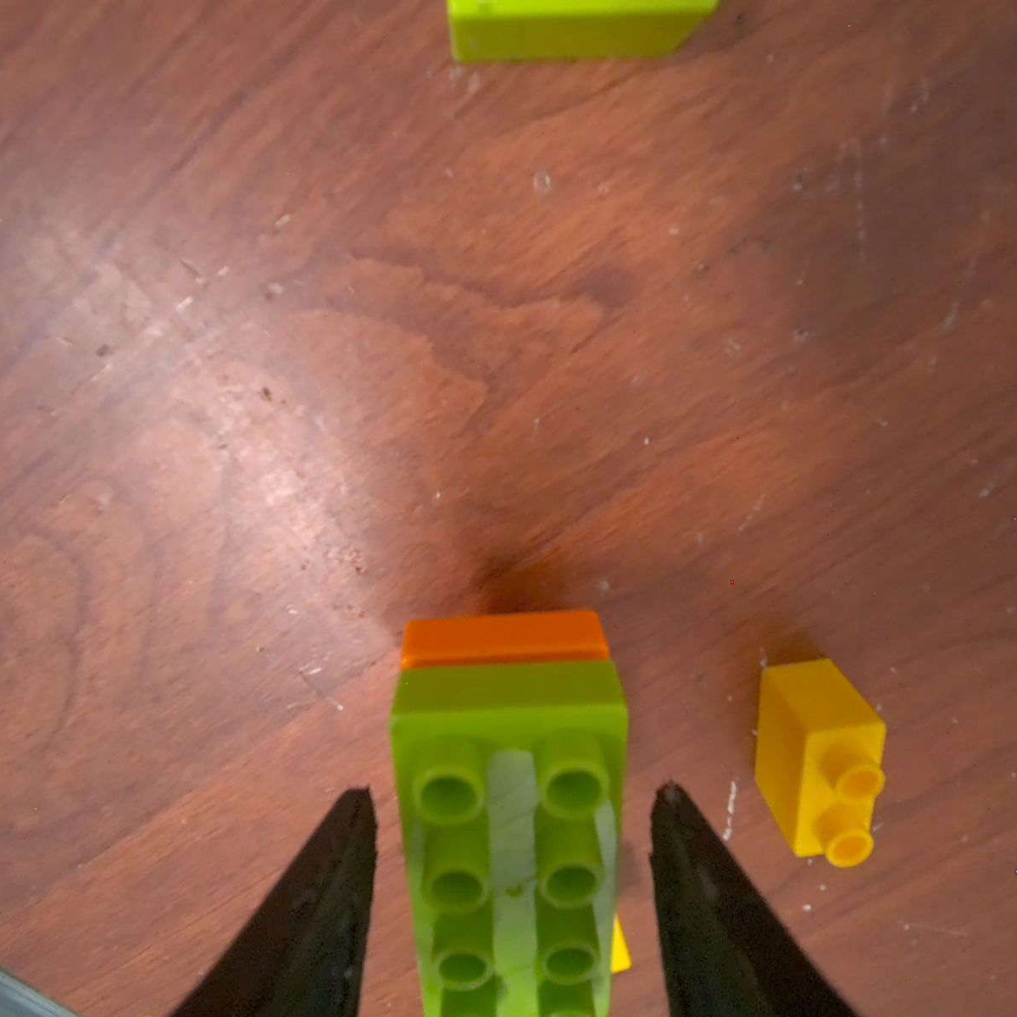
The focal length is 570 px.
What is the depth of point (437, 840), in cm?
7.9
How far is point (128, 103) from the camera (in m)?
0.08
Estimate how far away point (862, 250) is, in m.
0.10
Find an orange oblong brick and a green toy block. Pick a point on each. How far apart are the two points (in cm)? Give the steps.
Orange oblong brick: at (541, 637), depth ≈ 8.9 cm
Green toy block: at (508, 736), depth ≈ 7.7 cm
Offset in the image plane ≈ 1.1 cm
Depth offset = 8.9 - 7.7 = 1.2 cm
Total distance = √(offset in the image plane² + depth offset²) = √(1.1² + 1.2²) = 1.6 cm
